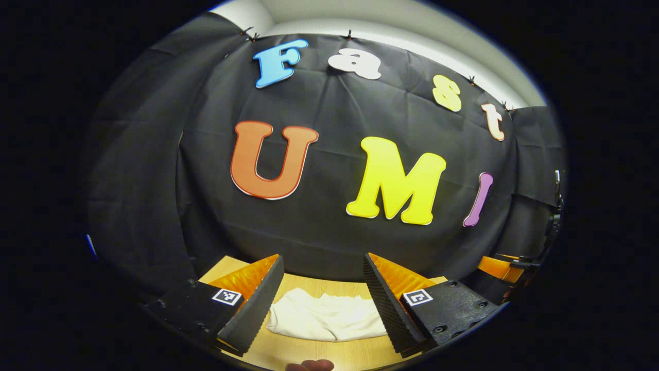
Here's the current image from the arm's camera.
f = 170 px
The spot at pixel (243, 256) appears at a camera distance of 549mm.
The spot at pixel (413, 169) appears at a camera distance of 488mm.
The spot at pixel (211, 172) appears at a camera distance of 486mm.
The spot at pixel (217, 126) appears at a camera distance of 462mm.
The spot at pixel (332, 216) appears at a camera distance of 516mm.
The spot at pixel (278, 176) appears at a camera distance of 513mm.
